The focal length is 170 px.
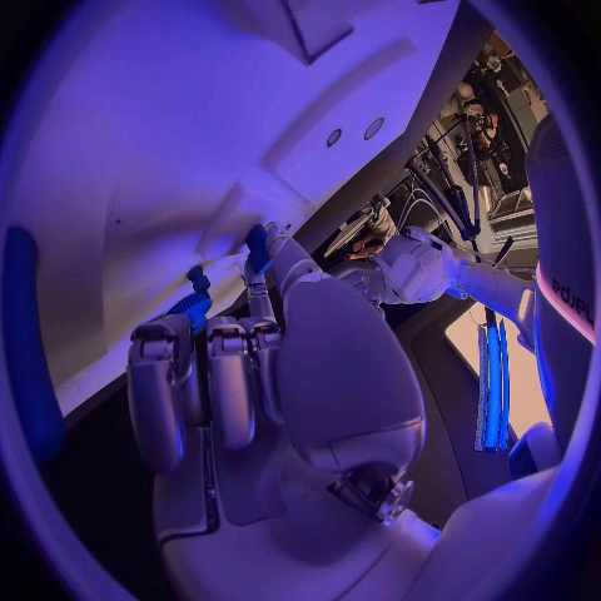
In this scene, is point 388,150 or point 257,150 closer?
point 257,150

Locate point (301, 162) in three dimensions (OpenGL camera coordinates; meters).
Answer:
(0.003, 0.070, -0.093)

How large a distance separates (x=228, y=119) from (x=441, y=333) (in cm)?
281.2

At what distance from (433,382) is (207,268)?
89.05 inches

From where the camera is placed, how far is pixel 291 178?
0.336ft

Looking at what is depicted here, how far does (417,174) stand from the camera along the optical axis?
17.47 inches

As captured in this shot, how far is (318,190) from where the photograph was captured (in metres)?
0.158

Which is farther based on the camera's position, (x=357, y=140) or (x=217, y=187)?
(x=357, y=140)

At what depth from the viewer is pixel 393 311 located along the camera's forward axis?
2834 millimetres

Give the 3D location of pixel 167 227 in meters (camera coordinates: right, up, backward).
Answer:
(-0.063, 0.029, -0.066)

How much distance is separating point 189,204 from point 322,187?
0.426ft

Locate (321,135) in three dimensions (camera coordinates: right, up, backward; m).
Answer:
(0.015, 0.078, -0.081)

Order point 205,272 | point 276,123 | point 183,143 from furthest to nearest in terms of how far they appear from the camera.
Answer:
point 205,272 → point 276,123 → point 183,143

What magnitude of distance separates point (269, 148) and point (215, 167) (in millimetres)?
31

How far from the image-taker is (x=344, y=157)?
0.412ft

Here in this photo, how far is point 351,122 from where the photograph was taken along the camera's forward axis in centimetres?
8.3

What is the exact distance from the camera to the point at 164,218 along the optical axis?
6.1 centimetres

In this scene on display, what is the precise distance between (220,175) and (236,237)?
1.90 inches

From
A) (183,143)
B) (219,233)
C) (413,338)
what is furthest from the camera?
(413,338)

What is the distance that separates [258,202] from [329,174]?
8.1cm

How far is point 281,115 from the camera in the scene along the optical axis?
0.205 feet

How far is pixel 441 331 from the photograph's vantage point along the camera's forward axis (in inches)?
74.72

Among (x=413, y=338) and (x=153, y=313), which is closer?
(x=153, y=313)
